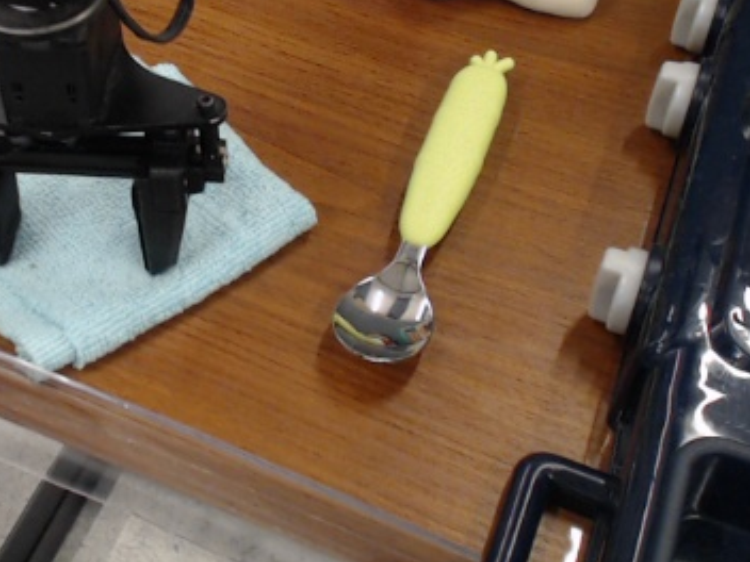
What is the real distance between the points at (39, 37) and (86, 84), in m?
0.028
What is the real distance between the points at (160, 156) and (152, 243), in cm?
3.5
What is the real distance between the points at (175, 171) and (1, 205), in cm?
7.0
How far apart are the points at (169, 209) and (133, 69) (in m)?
0.045
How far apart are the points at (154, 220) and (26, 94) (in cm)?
5.9
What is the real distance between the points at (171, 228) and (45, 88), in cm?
6.4
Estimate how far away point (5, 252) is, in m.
0.433
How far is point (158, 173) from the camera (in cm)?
38.9
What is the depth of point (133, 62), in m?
0.402
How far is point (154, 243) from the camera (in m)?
0.412
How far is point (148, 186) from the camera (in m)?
0.392
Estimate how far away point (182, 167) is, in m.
0.389
